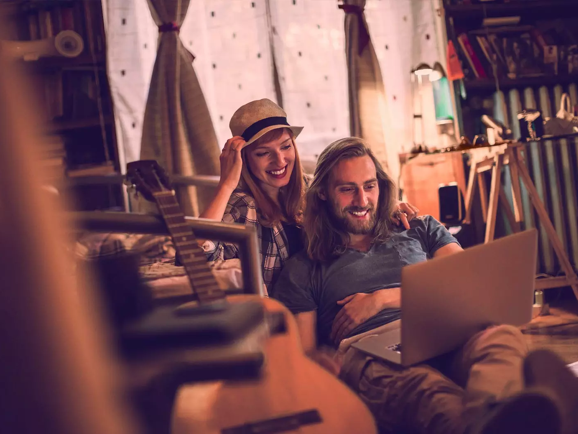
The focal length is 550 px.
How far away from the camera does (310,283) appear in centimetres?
160

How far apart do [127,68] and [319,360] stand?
2137 mm

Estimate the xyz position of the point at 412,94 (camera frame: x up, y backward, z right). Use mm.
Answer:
(726, -3270, 734)

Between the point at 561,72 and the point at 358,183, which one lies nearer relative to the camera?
the point at 358,183

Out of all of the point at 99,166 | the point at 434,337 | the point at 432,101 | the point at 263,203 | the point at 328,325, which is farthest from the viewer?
the point at 432,101

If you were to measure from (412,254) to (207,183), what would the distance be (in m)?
1.11

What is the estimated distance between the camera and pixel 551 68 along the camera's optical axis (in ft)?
11.0

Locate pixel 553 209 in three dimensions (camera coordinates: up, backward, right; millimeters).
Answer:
(45, -3270, 1560)

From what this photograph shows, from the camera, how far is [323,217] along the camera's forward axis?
170cm

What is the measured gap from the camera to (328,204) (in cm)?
174

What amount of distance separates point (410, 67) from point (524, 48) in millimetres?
716

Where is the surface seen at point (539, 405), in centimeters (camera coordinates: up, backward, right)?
(-26, -77, 35)

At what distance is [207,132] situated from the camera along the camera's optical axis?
102 inches

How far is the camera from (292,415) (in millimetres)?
472

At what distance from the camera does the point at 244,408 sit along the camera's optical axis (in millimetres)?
427

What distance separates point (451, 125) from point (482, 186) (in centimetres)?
41

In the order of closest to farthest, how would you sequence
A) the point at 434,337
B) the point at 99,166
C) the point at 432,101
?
the point at 434,337
the point at 99,166
the point at 432,101

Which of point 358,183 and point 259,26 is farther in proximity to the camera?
point 259,26

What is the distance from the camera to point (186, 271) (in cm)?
54

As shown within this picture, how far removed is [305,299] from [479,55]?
244 cm

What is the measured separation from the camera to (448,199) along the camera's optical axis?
9.22 feet

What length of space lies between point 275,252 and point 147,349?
1500mm

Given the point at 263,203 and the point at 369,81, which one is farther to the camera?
the point at 369,81
